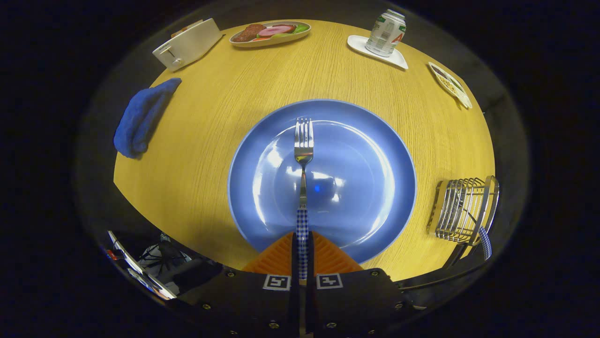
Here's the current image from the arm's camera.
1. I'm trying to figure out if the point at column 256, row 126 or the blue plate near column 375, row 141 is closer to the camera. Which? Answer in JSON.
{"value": "point at column 256, row 126"}
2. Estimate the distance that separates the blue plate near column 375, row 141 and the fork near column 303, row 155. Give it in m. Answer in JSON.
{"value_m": 0.088}
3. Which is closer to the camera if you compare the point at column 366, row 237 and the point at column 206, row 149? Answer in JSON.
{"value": "point at column 366, row 237"}
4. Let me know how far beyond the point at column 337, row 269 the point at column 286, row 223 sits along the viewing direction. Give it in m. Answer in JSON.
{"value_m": 0.079}
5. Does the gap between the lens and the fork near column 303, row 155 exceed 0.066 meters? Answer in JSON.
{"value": true}
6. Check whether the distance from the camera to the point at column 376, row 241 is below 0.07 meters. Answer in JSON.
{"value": false}
